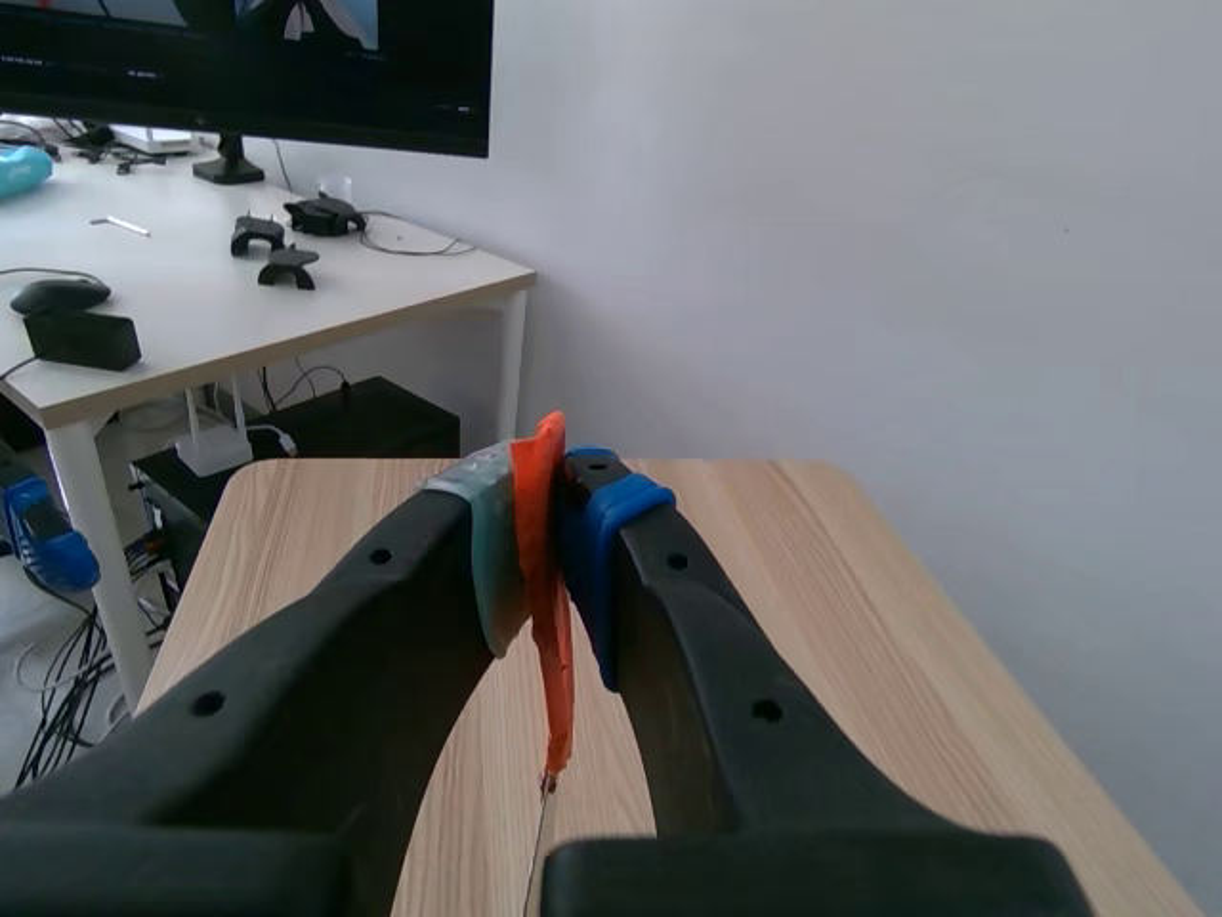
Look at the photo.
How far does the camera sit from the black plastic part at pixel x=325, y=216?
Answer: 1231 millimetres
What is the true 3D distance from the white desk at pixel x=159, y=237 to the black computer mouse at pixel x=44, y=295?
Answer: 341 millimetres
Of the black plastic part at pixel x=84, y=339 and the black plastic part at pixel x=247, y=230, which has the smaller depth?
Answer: the black plastic part at pixel x=84, y=339
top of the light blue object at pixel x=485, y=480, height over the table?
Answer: 340 millimetres
